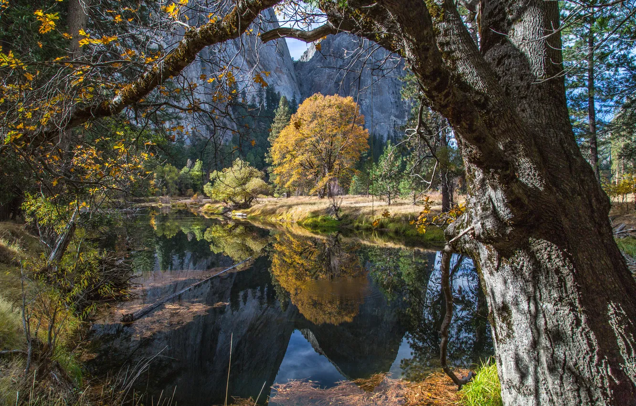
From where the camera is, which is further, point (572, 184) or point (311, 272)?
point (311, 272)

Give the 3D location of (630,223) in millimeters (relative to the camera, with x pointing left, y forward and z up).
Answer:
(-10633, 10398, -692)

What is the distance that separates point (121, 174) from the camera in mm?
4254

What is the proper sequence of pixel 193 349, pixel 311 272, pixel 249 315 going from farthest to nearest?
pixel 311 272 → pixel 249 315 → pixel 193 349

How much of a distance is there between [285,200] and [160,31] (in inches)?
1003

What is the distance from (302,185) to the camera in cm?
2708

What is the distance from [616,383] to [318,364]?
420cm

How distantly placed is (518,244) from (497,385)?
88.0 inches

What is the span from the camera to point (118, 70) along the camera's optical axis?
2.60 meters

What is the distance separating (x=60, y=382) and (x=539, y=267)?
3977 millimetres

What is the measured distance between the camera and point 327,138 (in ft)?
72.8

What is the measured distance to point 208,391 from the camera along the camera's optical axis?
4.20 m

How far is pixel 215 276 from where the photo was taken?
29.2ft

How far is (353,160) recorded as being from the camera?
73.9 feet

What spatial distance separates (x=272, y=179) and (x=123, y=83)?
31.3m

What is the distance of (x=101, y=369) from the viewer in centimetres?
424

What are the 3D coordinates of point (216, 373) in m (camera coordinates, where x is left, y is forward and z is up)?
(1.58, 4.71, -2.63)

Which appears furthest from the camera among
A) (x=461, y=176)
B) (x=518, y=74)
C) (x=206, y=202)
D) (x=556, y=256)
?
(x=206, y=202)

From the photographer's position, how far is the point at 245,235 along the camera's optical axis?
1711 centimetres

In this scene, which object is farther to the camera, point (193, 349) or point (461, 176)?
point (461, 176)

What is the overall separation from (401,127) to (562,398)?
7.48 metres

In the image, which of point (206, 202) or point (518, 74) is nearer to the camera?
point (518, 74)

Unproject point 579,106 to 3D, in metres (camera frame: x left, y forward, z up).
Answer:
(-8.99, 10.49, 3.31)
